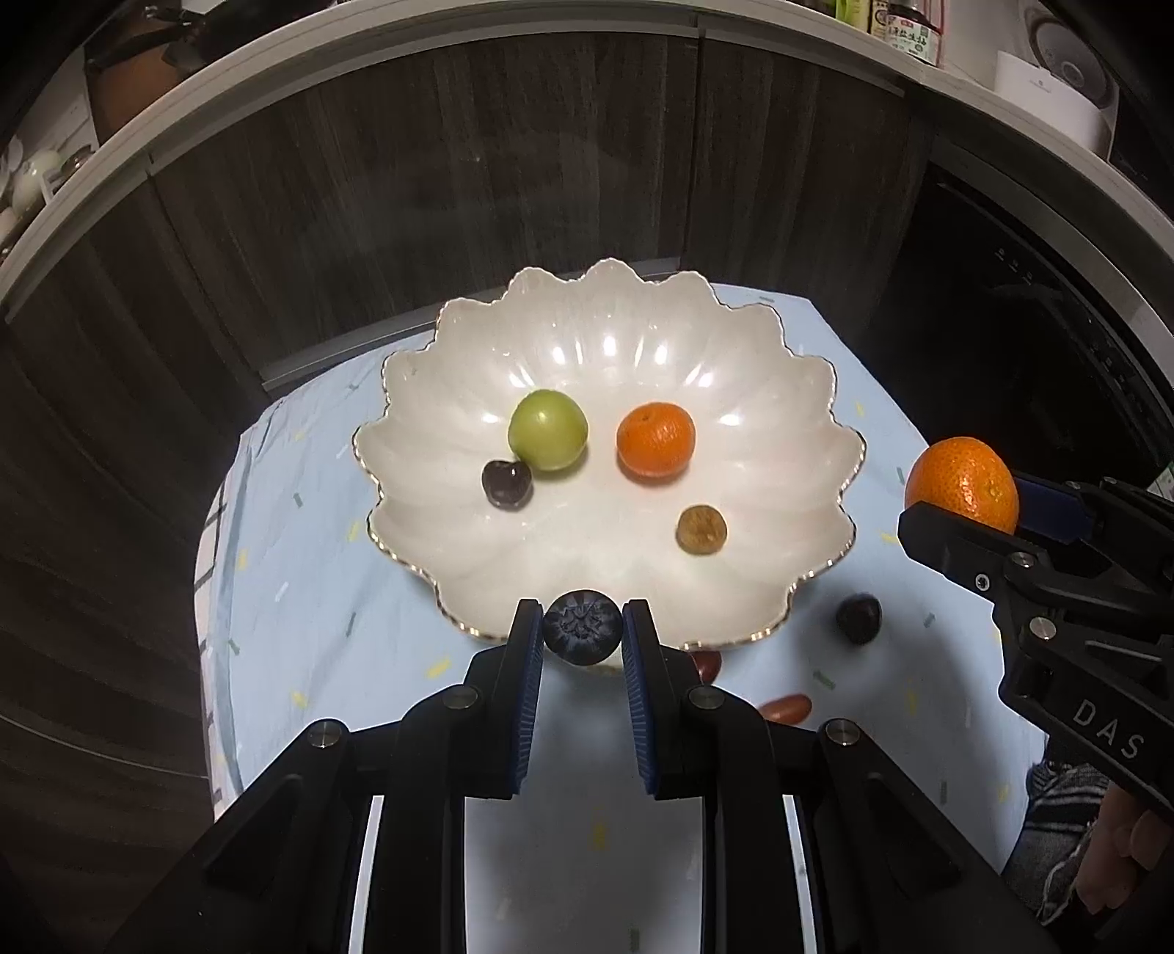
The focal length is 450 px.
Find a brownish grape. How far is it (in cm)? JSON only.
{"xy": [701, 529], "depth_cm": 23.9}
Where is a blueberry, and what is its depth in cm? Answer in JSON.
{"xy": [582, 630], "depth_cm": 11.6}
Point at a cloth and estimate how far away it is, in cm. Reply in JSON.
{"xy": [309, 610], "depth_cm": 24.1}
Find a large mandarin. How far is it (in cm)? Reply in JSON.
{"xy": [962, 483], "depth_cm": 10.1}
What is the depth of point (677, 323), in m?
0.32
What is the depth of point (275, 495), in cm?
28.8
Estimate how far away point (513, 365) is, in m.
0.31
